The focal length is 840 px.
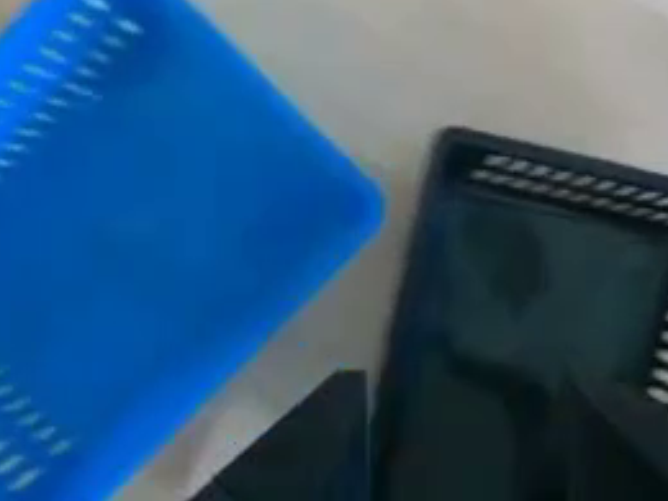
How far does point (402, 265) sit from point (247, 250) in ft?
0.184

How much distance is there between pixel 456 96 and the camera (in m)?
0.299

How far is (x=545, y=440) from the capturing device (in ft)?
0.991

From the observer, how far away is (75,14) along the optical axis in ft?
0.807

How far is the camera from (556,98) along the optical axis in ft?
0.980

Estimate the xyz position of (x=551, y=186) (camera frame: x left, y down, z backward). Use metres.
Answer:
(-0.072, -0.021, -0.273)

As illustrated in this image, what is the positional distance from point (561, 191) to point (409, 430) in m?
0.103

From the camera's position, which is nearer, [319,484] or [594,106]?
[319,484]

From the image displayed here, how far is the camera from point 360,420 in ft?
0.312

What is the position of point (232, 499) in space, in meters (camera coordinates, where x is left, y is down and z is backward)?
(0.008, 0.021, -0.070)

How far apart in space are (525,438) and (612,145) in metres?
0.113

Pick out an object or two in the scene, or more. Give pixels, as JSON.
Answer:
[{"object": "loose black basket", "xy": [571, 363]}]

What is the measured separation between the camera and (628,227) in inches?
11.50

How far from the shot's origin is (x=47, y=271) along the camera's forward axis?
11.74 inches

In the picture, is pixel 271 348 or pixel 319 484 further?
pixel 271 348

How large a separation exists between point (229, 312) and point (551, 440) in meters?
0.127

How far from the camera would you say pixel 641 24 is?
29.6cm
